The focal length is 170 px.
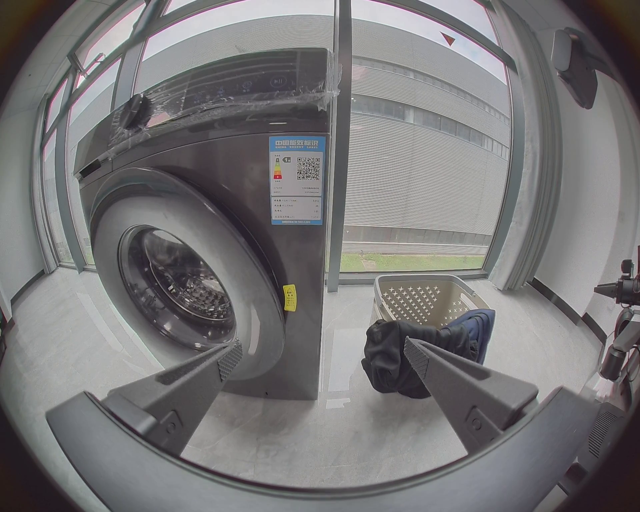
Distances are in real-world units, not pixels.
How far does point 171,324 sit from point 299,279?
1.260 feet

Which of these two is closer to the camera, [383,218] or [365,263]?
[383,218]

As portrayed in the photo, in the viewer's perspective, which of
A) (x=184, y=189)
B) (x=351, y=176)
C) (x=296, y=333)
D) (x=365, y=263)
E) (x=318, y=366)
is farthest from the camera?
(x=365, y=263)

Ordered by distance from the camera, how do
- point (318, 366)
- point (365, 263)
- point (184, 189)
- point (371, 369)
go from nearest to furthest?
point (184, 189), point (318, 366), point (371, 369), point (365, 263)

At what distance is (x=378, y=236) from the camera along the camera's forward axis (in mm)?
1087

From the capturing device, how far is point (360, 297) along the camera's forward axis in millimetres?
1018

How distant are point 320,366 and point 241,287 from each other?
1.830 ft

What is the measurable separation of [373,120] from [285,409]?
1352 millimetres

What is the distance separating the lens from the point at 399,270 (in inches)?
47.50

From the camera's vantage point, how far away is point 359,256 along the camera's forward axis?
1.140m

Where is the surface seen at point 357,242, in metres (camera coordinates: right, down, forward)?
(0.240, -0.082, 1.097)

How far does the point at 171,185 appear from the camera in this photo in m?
0.160

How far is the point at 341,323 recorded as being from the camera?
826mm

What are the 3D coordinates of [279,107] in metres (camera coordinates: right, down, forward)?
(-0.044, -0.164, 0.154)

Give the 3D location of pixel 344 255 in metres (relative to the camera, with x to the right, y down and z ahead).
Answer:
(0.161, 0.001, 1.132)

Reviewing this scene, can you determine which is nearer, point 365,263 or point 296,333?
point 296,333

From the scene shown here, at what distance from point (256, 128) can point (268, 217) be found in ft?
0.361

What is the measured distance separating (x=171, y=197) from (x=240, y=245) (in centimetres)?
11.2

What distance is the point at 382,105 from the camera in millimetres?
740

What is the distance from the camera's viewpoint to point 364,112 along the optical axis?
2.498 ft

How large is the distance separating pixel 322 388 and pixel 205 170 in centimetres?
69.2

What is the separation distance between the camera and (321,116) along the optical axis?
6.46 inches

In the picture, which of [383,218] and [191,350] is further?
[383,218]
